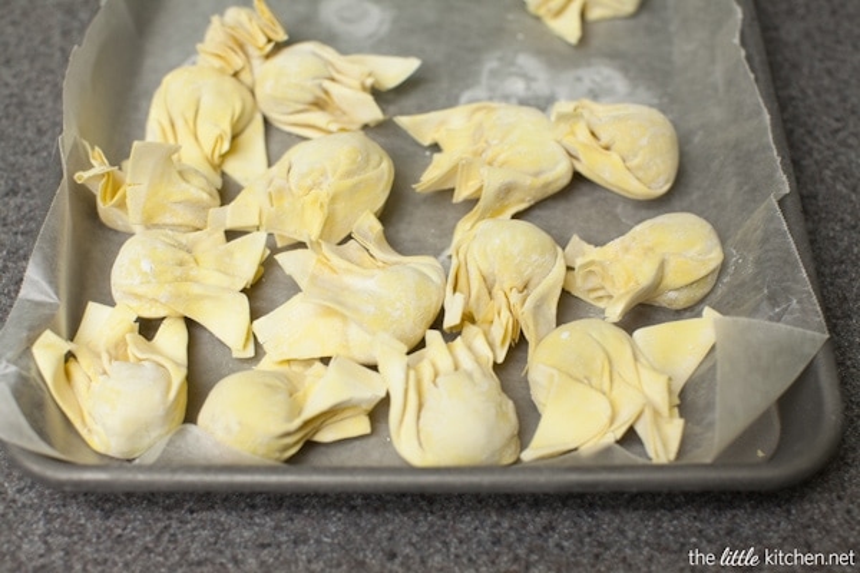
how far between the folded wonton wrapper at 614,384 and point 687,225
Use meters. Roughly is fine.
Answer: ~0.08 meters.
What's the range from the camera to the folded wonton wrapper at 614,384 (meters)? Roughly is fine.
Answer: ~0.55 meters.
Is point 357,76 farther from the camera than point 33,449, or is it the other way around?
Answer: Point 357,76.
